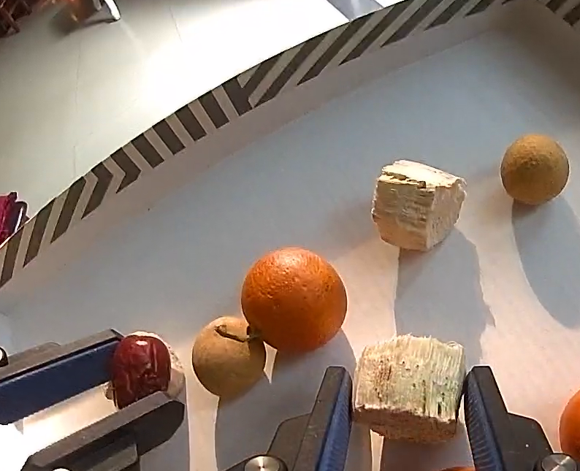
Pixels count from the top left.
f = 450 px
Question: camera to the spot at pixel <508, 448> distance pls
Answer: 7.3 cm

Question: From where the camera sits, does the spot at pixel <506, 136> lie nearer than the spot at pixel <204, 55>?
Answer: yes

Question: Could you estimate how far the spot at pixel <151, 466> is from the camera?
Answer: 14.6 cm

Question: distance the spot at pixel <435, 291> and the spot at pixel <151, 466>
Answer: 12.0 cm

Question: Am I right that the spot at pixel <435, 291> is closer to the camera than the spot at pixel <35, 264>, or not?
Answer: yes

Question: Is the separation between the spot at pixel <448, 388> and the camera under 25 cm?
Answer: yes

